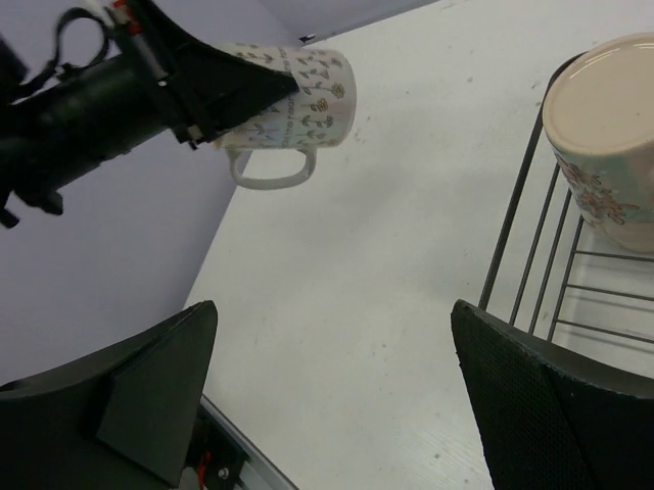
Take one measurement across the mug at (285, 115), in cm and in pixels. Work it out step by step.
True size: about 12.6 cm
Edge pixels: (283, 188), (287, 47)
Apparent size = sqrt((287 - 283)^2 + (188 - 47)^2) = 141 px
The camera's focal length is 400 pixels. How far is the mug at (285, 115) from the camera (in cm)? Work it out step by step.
Depth = focal length * true size / apparent size = 400 * 12.6 / 141 = 35.7 cm
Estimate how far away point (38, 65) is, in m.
0.611
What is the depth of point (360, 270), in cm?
51.2
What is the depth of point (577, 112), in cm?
22.4
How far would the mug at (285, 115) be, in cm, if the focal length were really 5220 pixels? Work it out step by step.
Depth = focal length * true size / apparent size = 5220 * 12.6 / 141 = 466.5 cm
